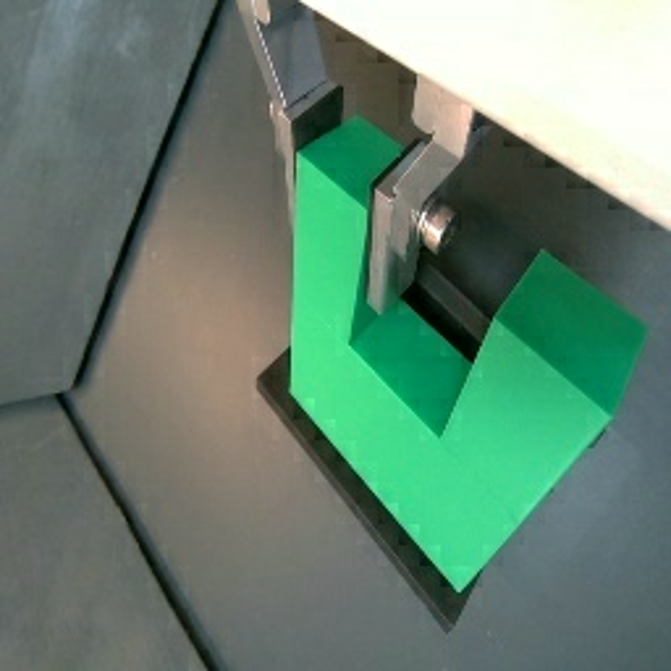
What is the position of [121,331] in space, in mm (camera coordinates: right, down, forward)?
(-152, -2, 300)

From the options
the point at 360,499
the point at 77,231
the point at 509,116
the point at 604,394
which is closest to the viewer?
the point at 509,116

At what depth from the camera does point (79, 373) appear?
1.056ft

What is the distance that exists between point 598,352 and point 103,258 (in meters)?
0.297

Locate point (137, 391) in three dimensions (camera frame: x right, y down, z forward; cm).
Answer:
(-13.7, 3.1, 29.3)

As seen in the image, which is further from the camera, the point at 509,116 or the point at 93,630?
the point at 93,630

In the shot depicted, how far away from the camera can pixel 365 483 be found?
0.609ft

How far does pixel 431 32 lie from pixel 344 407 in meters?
0.113

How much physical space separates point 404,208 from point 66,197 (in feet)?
0.850

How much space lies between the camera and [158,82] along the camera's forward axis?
0.851 ft

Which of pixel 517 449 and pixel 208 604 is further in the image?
pixel 208 604

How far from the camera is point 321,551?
0.229 metres

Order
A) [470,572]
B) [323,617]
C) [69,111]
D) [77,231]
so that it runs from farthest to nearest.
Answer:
[77,231]
[69,111]
[323,617]
[470,572]

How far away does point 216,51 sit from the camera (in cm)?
26.1

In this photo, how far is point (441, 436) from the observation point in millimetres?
130

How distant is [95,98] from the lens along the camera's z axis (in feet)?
0.842

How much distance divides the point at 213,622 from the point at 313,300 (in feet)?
0.651

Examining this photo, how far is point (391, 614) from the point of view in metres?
0.212

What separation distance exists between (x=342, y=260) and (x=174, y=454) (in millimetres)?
199

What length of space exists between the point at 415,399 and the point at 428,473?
0.020 m

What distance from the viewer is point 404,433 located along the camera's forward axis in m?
0.144

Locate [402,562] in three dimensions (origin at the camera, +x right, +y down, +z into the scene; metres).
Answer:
(0.031, 0.072, 0.171)

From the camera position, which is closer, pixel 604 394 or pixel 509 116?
pixel 509 116
